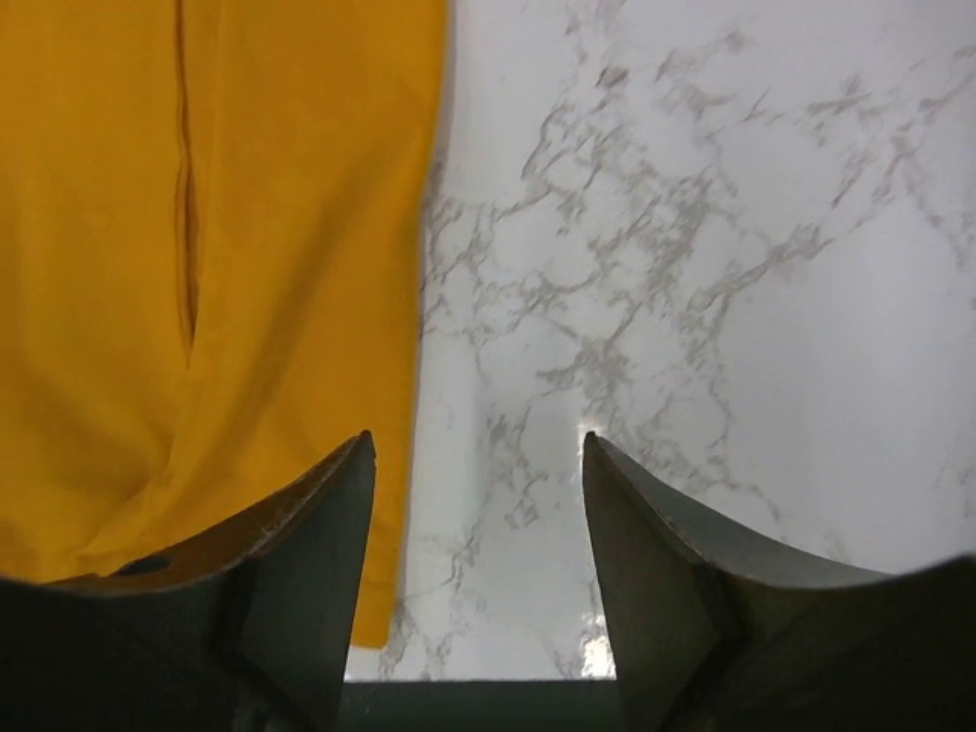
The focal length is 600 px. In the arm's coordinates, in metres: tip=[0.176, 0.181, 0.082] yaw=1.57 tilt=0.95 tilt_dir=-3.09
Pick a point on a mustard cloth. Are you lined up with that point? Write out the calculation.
Mustard cloth: at (215, 160)
Where the gripper would land, going straight down: (495, 438)
Gap right in the image ≈ -0.105 m
Gap up in the image ≈ 0.107 m
Image right, in the arm's axes = (cos(yaw), sin(yaw)) = (cos(1.57), sin(1.57)) = (0.001, 1.000)
Image up, in the arm's axes = (-sin(yaw), cos(yaw)) = (-1.000, 0.001)
Move = gap right × image right + gap up × image up = -0.105 × (0.001, 1.000) + 0.107 × (-1.000, 0.001) = (-0.107, -0.105) m
New position = tip + move = (0.176, 0.181) + (-0.107, -0.105) = (0.069, 0.076) m
Length of the move = √((-0.107)² + (-0.105)²) = 0.150 m
Lined up (within 0.02 m)? 0.150 ≥ 0.02, so no
